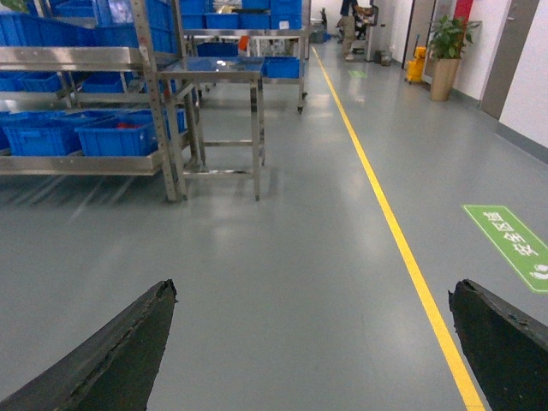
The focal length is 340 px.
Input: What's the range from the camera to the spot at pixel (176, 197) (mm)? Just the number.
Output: 2170
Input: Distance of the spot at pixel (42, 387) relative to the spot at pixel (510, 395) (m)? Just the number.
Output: 0.10
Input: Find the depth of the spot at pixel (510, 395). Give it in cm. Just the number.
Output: 8
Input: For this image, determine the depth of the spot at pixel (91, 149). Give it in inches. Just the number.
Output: 74
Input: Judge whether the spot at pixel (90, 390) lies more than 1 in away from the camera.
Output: yes
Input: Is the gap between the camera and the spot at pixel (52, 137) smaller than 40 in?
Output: no
